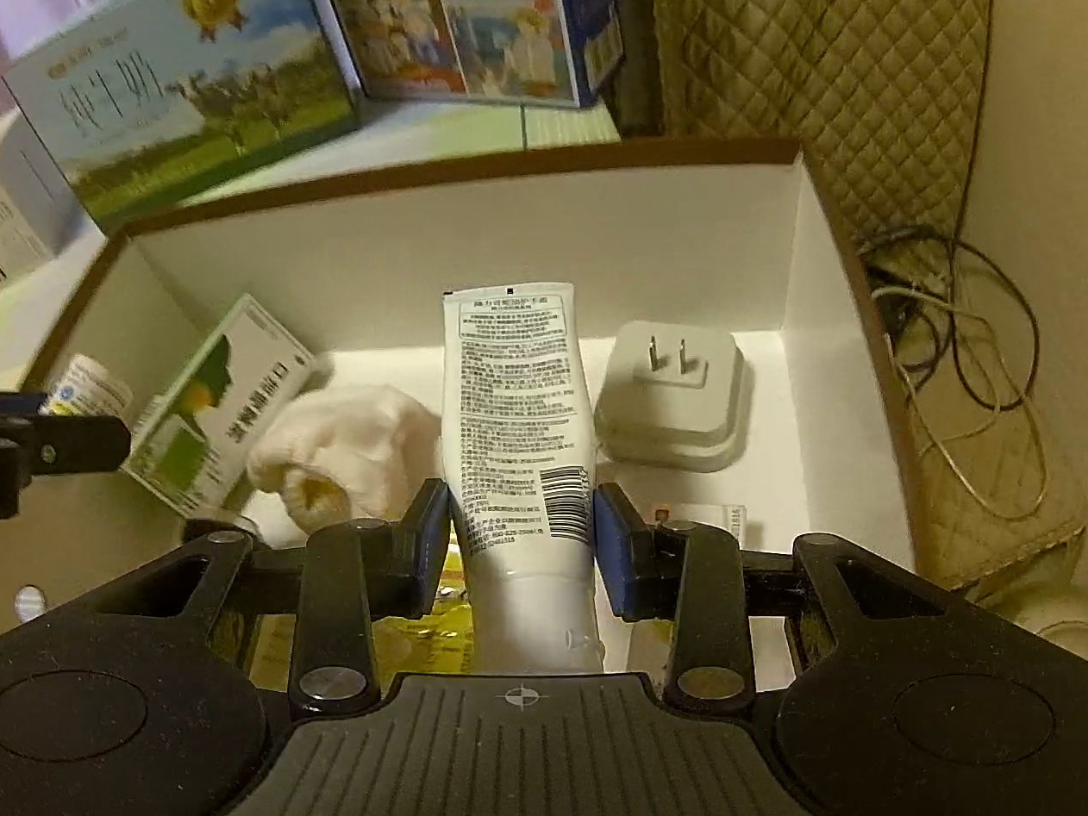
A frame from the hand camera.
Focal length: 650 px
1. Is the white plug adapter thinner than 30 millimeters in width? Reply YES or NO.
NO
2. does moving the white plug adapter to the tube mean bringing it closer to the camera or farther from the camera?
closer
